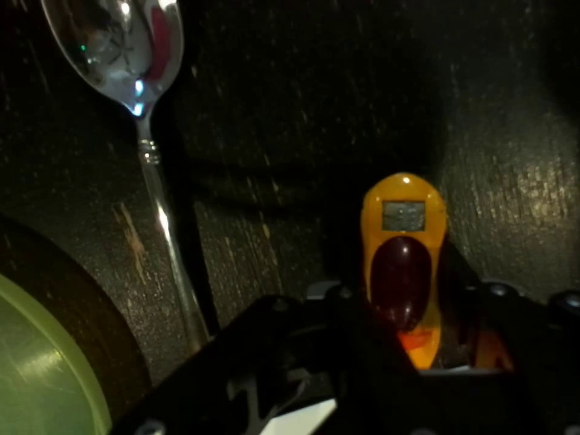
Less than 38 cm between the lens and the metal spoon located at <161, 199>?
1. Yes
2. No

1

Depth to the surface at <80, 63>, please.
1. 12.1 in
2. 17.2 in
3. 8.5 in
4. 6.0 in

4

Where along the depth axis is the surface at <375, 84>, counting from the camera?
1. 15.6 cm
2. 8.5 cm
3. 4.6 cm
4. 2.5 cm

1

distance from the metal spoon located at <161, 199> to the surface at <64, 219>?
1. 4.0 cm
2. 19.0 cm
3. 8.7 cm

1

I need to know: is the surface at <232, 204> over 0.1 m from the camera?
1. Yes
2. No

1

